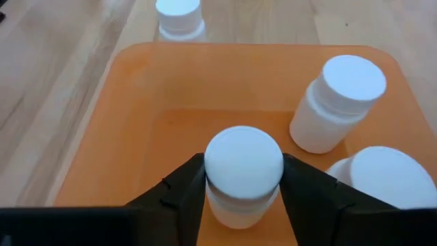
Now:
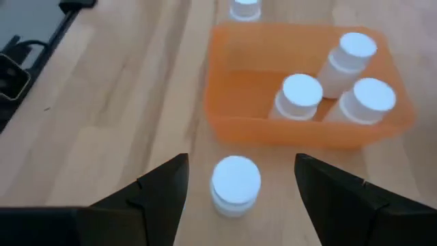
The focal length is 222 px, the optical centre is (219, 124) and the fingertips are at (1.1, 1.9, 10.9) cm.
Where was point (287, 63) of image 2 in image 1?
[250, 101]
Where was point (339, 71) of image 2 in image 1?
[324, 118]
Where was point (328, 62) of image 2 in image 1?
[307, 102]
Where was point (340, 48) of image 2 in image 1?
[324, 82]
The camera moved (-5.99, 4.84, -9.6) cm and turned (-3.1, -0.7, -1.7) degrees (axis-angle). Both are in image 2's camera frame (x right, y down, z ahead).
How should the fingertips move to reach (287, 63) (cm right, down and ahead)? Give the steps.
Match in image 1: (250, 101)
Lens distortion: small
Corrected for the turn = (250, 101) rotated by (3.1, 0.7, 1.7) degrees = (254, 90)
Shift in x = 254 − 287 = -33 px
Pixels from centre = 254 − 219 = 35 px
Depth = (focal length × move right − pixels from centre × move ahead) ÷ shift = (222 × (-5.99) − 35 × (-9.6)) ÷ (-33) = (-1329.78 − (-336)) ÷ (-33) = -993.78 ÷ (-33) = 30.1 cm
Right of the camera = (x − centre x) × depth ÷ focal length = (287 − 219) × 30.1 ÷ 222 = 9.2 cm
Down from the camera = (y − centre y) × depth ÷ focal length = (63 − 124) × 30.1 ÷ 222 = -8.3 cm
Offset = (right, down, depth) − fingertips = (9.2, -8.3, 30.1) − (1.1, 1.9, 10.9) = (8.1, -10.2, 19.2) cm
Between the fingers? no
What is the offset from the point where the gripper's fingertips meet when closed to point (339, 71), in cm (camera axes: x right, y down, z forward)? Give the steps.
Match in image 1: (324, 118)
Lens distortion: small
Corrected for the turn = (324, 118) rotated by (3.1, 0.7, 1.7) degrees = (328, 109)
Shift in y = 109 − 71 = 38 px
Pixels from centre = 109 − 124 = -15 px
Depth = (focal length × move down − pixels from centre × move ahead) ÷ shift = (222 × 4.84 − (-15) × (-9.6)) ÷ 38 = (1074.48 − 144) ÷ 38 = 930.48 ÷ 38 = 24.5 cm
Right of the camera ≈ 13.5 cm
Down from the camera ≈ -5.9 cm
Offset = (right, down, depth) − fingertips = (13.5, -5.9, 24.5) − (1.1, 1.9, 10.9) = (12.4, -7.8, 13.6) cm
Between the fingers? no
